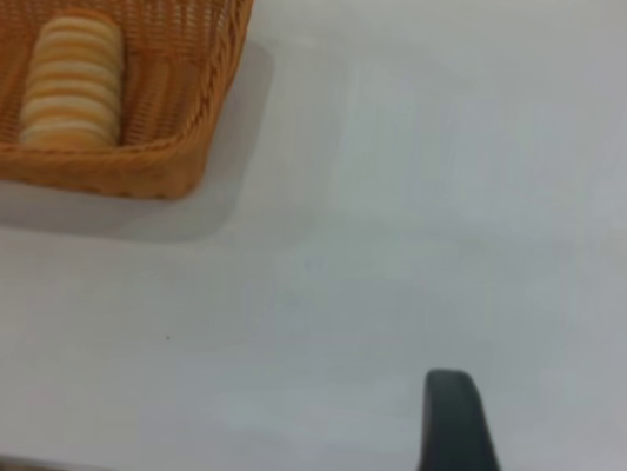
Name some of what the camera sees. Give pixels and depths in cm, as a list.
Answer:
- bread [71,81]: 51.1 cm
- basket [204,131]: 46.2 cm

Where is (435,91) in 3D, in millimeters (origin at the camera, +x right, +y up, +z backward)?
(97, 115, -569)

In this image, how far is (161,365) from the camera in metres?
0.450

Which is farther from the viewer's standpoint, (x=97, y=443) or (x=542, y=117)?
(x=542, y=117)

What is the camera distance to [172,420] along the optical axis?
0.431m

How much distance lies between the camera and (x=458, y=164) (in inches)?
20.91

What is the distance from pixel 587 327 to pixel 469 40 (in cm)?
26.6

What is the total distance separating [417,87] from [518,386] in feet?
0.830

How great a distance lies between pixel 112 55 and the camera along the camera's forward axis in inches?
21.44

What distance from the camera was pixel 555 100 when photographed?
562 mm

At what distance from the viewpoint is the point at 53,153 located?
45.5 cm

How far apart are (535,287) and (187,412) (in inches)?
9.38

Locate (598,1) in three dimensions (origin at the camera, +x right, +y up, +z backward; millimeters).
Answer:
(245, 201, -622)

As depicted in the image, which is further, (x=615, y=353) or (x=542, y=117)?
(x=542, y=117)

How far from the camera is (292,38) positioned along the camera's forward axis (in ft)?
1.974

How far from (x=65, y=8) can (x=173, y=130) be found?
0.439 ft

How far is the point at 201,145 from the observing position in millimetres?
469
